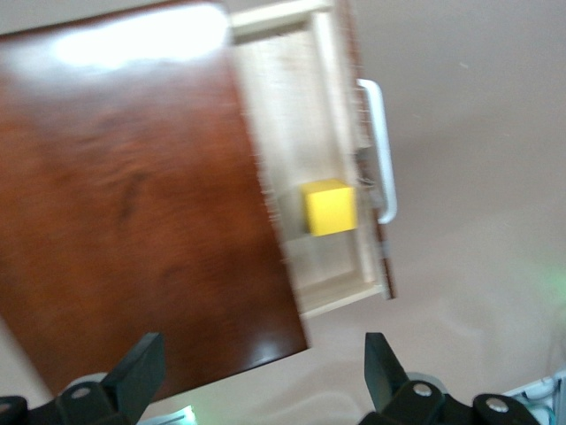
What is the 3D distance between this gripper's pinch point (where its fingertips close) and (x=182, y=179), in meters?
0.174

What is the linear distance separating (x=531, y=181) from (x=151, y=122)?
654 millimetres

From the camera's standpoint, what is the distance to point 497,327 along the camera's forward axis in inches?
28.32

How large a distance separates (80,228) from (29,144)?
0.074 meters

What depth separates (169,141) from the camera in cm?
27.8

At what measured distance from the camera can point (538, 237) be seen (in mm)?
664

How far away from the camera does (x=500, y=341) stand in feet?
2.410

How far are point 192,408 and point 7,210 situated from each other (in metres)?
0.504

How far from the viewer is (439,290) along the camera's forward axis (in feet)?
2.148

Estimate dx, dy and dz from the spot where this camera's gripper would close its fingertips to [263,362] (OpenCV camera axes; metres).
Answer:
(-0.013, 0.096, 0.205)

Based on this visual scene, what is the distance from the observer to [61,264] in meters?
0.290

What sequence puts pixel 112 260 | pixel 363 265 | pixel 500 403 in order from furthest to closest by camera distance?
pixel 363 265
pixel 112 260
pixel 500 403

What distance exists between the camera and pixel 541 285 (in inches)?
27.86

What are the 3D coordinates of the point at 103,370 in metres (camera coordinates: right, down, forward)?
(-0.178, 0.150, 0.331)

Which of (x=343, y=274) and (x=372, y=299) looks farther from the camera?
(x=372, y=299)

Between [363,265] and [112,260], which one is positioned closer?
[112,260]

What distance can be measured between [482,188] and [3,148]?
0.659 m

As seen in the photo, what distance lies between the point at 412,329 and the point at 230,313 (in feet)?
1.534

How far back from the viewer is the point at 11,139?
254 mm

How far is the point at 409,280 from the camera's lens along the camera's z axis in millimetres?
632

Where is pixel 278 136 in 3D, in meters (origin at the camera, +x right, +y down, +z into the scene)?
(-0.009, -0.093, 0.400)

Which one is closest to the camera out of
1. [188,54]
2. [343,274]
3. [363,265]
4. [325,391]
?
[188,54]

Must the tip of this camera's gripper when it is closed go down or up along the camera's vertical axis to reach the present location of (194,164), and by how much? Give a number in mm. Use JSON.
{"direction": "up", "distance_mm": 106}

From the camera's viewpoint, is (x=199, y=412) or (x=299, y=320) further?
(x=199, y=412)

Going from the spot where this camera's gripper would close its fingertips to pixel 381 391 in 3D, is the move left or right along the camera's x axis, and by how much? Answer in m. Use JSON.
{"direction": "right", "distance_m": 0.045}

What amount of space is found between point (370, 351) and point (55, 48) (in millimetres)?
285

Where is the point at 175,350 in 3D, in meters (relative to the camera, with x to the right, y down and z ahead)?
(-0.110, 0.134, 0.341)
